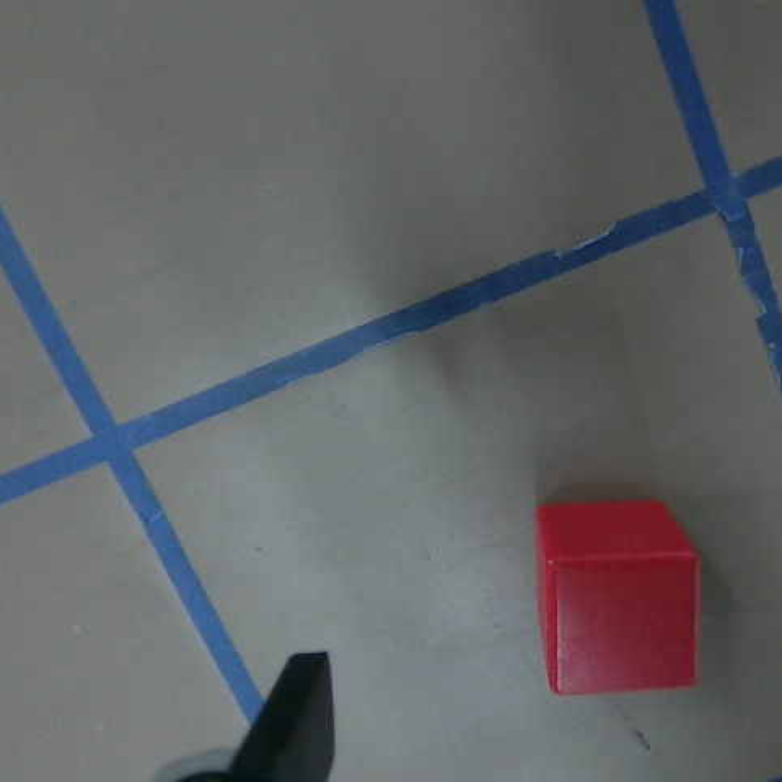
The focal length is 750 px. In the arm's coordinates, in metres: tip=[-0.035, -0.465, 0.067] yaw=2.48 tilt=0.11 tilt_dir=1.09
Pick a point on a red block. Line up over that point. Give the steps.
Red block: pixel (618, 562)
Where the gripper would land: (536, 545)
Gap right in the image ≈ 0.021 m
Gap up in the image ≈ -0.001 m
Image right, in the arm's axes = (cos(yaw), sin(yaw)) = (cos(2.48), sin(2.48)) = (-0.789, 0.614)
Image up, in the arm's axes = (-sin(yaw), cos(yaw)) = (-0.614, -0.789)
Move = gap right × image right + gap up × image up = 0.021 × (-0.789, 0.614) + (-0.001) × (-0.614, -0.789) = (-0.016, 0.014) m
Goal = tip + move = (-0.035, -0.465) + (-0.016, 0.014) = (-0.051, -0.451) m
Length of the move = √((-0.016)² + 0.014²) = 0.021 m
Lined up to begin with (within 0.02 m)? 0.021 ≥ 0.02, so no
